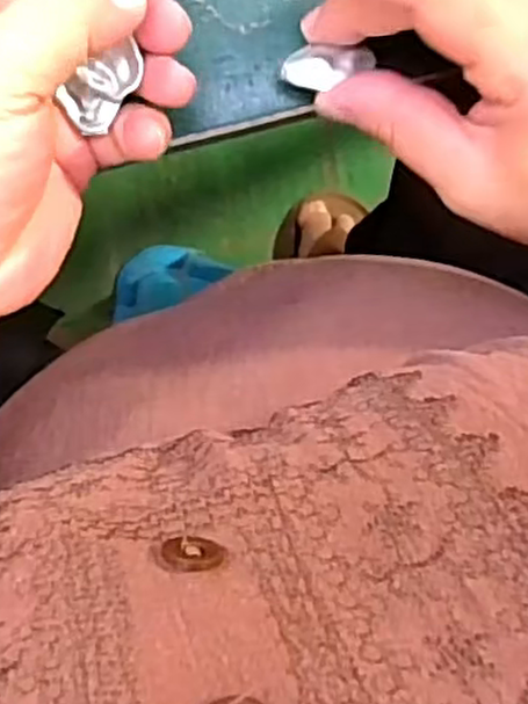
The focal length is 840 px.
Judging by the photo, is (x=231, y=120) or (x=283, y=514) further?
(x=231, y=120)

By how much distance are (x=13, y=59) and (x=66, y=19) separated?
1.8 centimetres

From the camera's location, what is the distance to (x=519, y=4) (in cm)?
20.2

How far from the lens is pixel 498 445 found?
0.184 metres

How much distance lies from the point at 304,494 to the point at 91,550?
0.152 feet

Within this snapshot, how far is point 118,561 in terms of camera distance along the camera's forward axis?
171mm

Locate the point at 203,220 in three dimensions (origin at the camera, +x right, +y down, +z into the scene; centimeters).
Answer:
(-7.1, -15.4, 97.6)

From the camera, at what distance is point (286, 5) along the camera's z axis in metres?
0.265

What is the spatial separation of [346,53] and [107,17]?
0.263ft

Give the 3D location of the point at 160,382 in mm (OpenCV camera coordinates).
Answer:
(-36, 10, 295)

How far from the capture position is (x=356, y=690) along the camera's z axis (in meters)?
0.150

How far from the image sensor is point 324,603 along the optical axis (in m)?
0.164

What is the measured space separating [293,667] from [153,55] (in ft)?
0.545

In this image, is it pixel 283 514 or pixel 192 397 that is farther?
pixel 192 397

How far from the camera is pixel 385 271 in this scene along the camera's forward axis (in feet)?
1.048

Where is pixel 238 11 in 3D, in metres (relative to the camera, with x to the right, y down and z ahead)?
(-0.008, -0.109, 0.265)

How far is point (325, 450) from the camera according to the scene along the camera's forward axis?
0.637ft

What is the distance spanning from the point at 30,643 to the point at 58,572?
16mm

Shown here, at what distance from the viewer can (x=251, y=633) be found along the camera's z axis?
158 millimetres

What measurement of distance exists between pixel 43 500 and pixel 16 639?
4.3 centimetres
